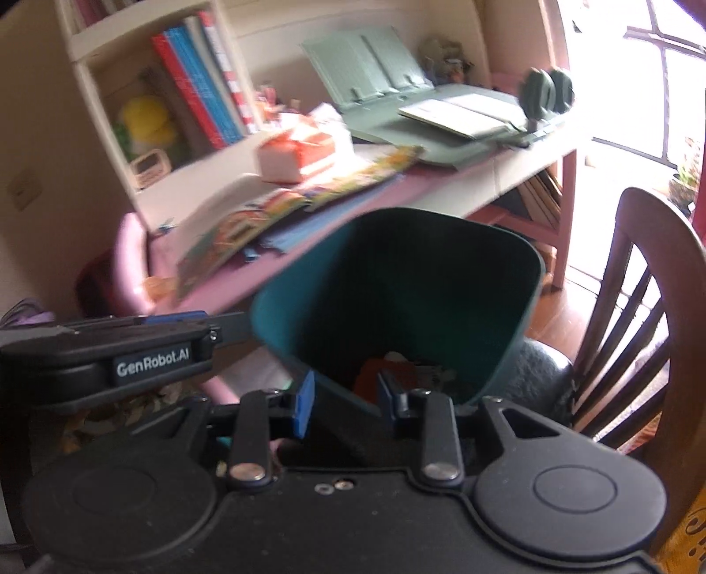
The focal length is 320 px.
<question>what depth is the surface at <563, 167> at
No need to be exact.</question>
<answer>85 cm</answer>
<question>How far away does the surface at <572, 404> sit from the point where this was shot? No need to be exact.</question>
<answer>42 cm</answer>
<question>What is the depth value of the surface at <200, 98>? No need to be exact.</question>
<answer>49 cm</answer>
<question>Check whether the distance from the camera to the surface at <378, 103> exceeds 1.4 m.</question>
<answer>no</answer>
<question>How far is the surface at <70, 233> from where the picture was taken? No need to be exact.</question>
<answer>61 cm</answer>
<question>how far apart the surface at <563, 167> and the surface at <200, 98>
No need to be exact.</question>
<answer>105 cm</answer>
